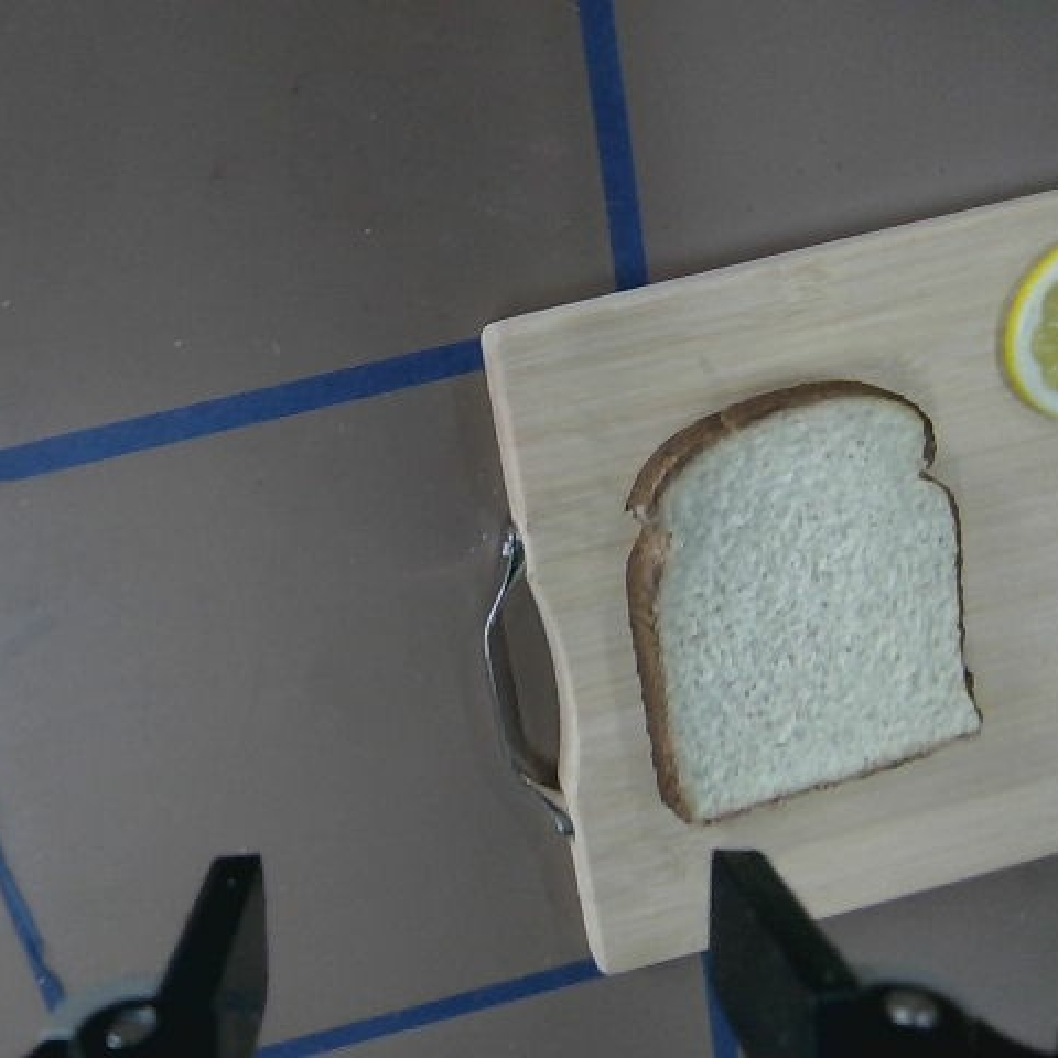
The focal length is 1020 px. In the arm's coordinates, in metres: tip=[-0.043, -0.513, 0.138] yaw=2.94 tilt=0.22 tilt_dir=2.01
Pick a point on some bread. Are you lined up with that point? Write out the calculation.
Bread: pixel (796, 549)
Where the gripper would land: (373, 569)
Gap right in the image ≈ 0.129 m
Gap up in the image ≈ 0.007 m
Image right, in the arm's axes = (cos(yaw), sin(yaw)) = (cos(2.94), sin(2.94)) = (-0.980, 0.200)
Image up, in the arm's axes = (-sin(yaw), cos(yaw)) = (-0.200, -0.980)
Move = gap right × image right + gap up × image up = 0.129 × (-0.980, 0.200) + 0.007 × (-0.200, -0.980) = (-0.128, 0.019) m
Target = tip + move = (-0.043, -0.513) + (-0.128, 0.019) = (-0.171, -0.494) m
Length of the move = √((-0.128)² + 0.019²) = 0.129 m
Lined up (within 0.02 m)? 0.129 ≥ 0.02, so no
